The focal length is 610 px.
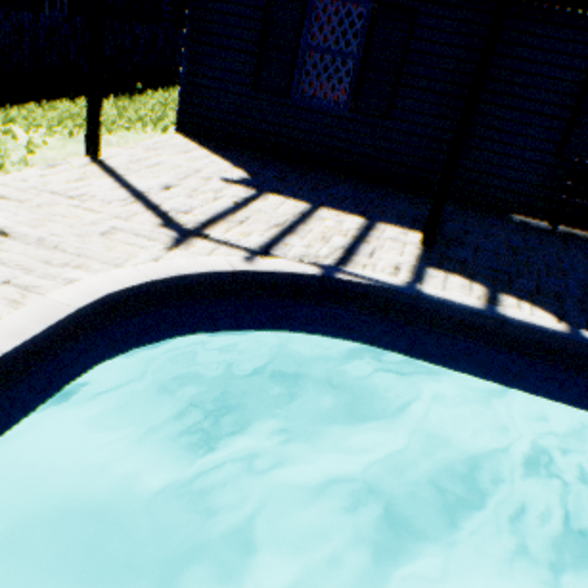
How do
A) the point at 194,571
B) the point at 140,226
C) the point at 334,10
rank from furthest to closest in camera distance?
the point at 334,10 → the point at 140,226 → the point at 194,571

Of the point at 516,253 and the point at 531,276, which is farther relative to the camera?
the point at 516,253

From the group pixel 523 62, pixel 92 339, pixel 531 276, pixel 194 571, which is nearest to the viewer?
pixel 92 339

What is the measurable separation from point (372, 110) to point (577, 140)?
3.15m

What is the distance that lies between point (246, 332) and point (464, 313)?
2.17 metres

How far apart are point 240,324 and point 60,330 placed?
215 cm

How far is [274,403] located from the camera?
6824 mm

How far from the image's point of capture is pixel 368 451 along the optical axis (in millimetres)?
7011

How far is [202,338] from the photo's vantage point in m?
6.08

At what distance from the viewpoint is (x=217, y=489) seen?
6650 millimetres

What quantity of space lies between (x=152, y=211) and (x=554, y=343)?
14.7 ft

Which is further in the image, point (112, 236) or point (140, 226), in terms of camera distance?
point (140, 226)

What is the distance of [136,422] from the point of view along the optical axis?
5.91 m

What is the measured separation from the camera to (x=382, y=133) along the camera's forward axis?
10806mm

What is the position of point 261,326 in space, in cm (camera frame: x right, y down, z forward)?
(-36, 37, 636)

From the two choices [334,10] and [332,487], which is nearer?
[332,487]

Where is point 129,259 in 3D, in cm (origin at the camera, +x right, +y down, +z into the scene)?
(-155, -29, 569)

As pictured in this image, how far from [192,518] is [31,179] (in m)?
4.44

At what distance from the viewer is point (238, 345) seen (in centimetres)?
636

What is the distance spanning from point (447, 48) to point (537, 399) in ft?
20.2

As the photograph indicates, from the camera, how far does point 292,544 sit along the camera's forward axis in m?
6.12

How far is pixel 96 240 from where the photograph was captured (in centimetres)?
597

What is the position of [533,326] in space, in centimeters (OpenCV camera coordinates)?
(225, 36, 604)
